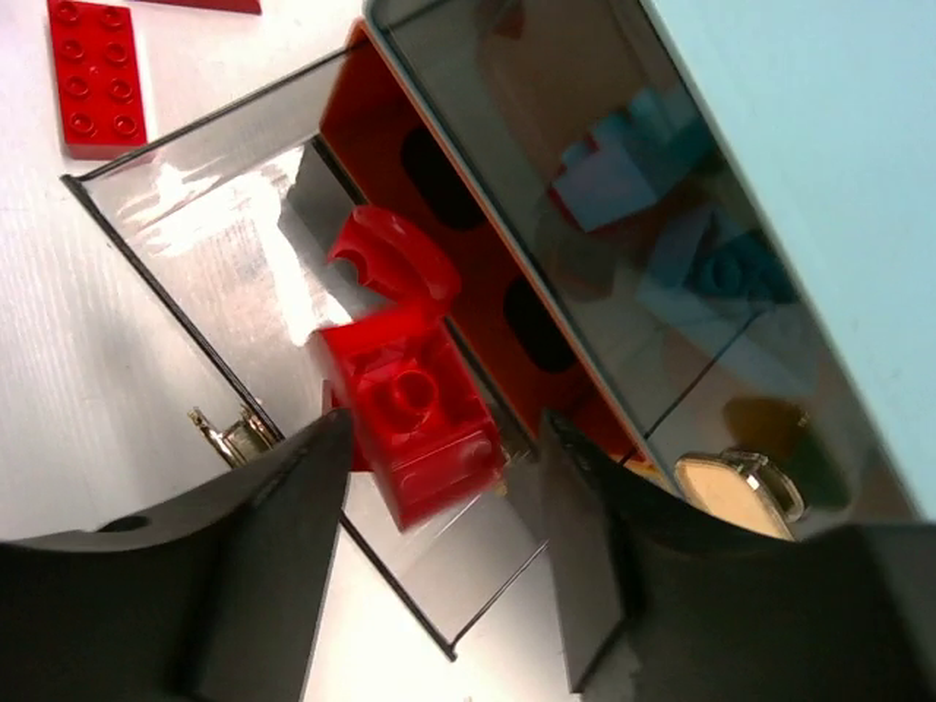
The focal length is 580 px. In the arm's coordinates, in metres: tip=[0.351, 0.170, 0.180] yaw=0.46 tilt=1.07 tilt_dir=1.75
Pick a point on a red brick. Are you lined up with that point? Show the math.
Red brick: at (410, 407)
Spot straight below the gripper: (432, 423)
Error right in the picture ≈ -0.006 m
Error up in the picture ≈ 0.004 m
Picture right, in the arm's axes = (cos(yaw), sin(yaw)) = (cos(0.46), sin(0.46)) = (0.896, 0.444)
Picture up, in the arm's axes = (-sin(yaw), cos(yaw)) = (-0.444, 0.896)
Move = error right × picture right + error up × picture up = -0.006 × (0.896, 0.444) + 0.004 × (-0.444, 0.896) = (-0.007, 0.001) m
Target = tip + move = (0.351, 0.170) + (-0.007, 0.001) = (0.344, 0.171) m
Length of the move = √((-0.007)² + 0.001²) = 0.007 m
Lined up (within 0.02 m)? 0.007 < 0.02, so yes
